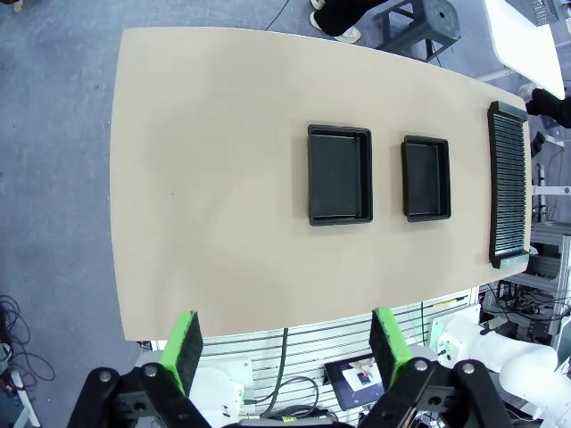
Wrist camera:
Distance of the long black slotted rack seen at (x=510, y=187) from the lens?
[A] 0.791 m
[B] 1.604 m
[A]
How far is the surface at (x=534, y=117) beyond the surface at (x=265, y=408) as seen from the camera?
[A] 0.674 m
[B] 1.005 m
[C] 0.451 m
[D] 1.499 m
[D]
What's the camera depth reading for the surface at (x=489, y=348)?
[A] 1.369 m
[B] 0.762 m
[B]
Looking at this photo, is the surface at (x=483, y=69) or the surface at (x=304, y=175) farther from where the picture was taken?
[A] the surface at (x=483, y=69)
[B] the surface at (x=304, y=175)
[A]
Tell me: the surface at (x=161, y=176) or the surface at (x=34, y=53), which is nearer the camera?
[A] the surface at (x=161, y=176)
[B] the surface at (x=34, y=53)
[A]
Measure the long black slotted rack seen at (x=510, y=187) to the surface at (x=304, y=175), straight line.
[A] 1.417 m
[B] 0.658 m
[B]
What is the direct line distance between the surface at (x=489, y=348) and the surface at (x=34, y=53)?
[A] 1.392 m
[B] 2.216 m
[B]
